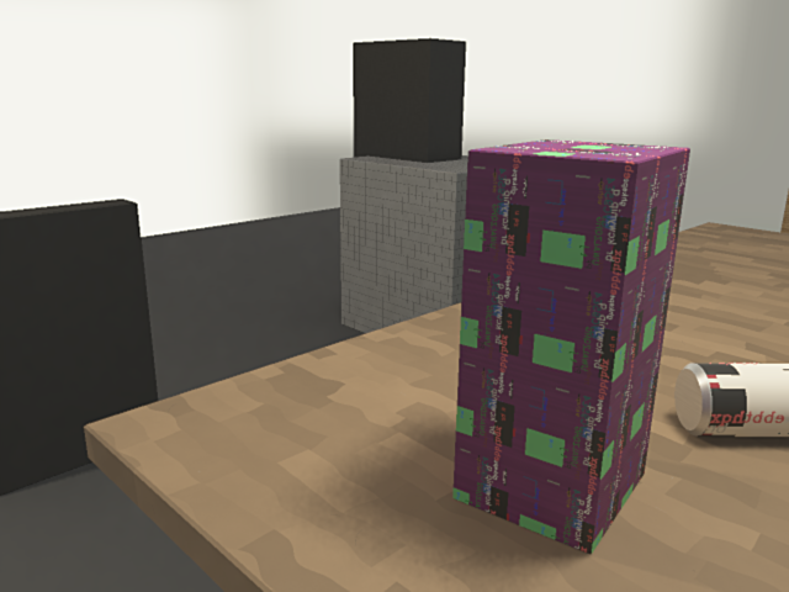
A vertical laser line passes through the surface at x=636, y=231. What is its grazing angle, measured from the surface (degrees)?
0 degrees.
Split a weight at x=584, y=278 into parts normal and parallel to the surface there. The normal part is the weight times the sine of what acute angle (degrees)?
0 degrees.
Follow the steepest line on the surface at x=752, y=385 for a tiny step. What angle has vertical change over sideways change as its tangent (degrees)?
42 degrees.
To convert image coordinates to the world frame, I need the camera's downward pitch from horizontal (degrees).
17 degrees.
